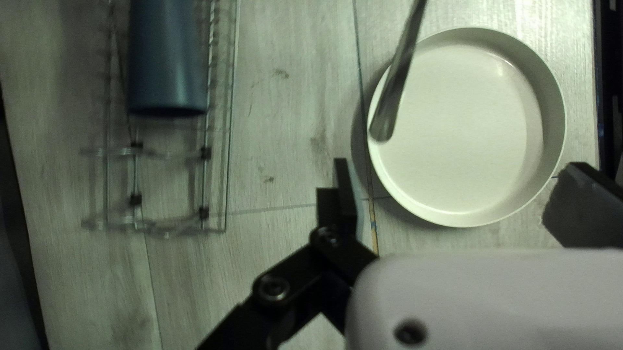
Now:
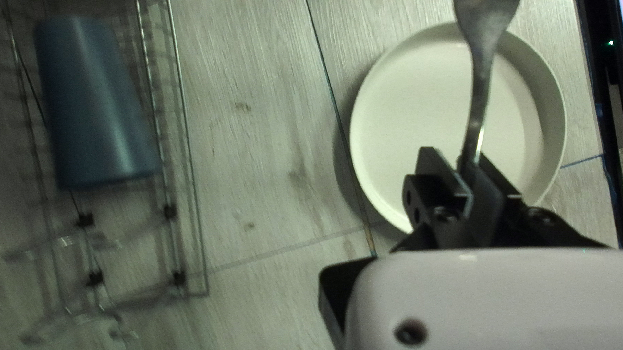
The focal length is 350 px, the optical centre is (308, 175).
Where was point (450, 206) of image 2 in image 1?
on the gripper
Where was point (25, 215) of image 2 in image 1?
[86, 134]
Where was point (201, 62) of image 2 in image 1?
[254, 30]
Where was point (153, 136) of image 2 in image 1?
[205, 83]
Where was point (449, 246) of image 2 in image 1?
on the gripper
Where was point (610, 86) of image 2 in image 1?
[616, 113]
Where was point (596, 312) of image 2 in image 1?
on the gripper
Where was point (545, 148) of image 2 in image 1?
[544, 156]
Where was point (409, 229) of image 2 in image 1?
[410, 208]
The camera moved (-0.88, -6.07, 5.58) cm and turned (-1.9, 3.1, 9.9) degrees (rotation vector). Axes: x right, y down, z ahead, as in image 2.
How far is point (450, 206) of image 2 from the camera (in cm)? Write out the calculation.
Match in image 1: it moves with the camera, so can't triangulate
Depth by eye ≈ 11.9 cm
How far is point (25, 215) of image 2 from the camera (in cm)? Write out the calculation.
Match in image 1: (86, 134)
Lens distortion: small
Without the rotation = (86, 134) rotated by (1.9, -3.1, -9.9) degrees = (53, 163)
Disparity in y = 163 - 215 = -52 px
Pixels from centre = 163 - 175 = -12 px
Depth = (focal length · move down - pixels from centre · move ahead) / disparity = (350 · (-6.07) - (-12) · 5.58) / (-52) = (-2124.5 - (-66.96)) / (-52) = -2057.54 / (-52) = 39.6 cm
